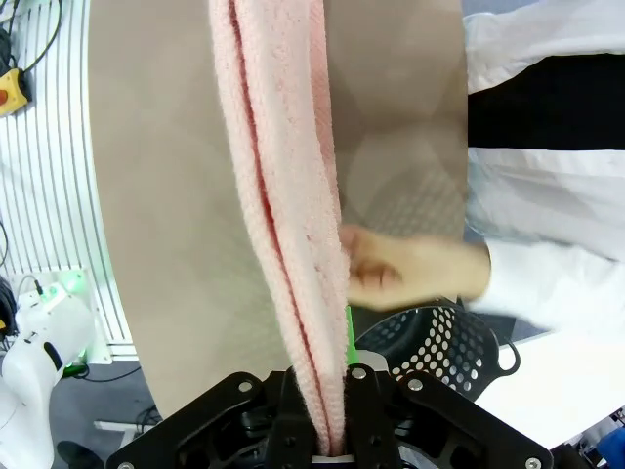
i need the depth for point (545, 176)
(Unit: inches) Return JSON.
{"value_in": 15}
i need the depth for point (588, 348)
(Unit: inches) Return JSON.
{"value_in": 30}
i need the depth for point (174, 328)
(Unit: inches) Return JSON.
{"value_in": 22}
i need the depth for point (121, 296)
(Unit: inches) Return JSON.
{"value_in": 21}
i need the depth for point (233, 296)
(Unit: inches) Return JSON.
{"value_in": 22}
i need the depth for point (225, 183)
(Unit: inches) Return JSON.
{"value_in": 20}
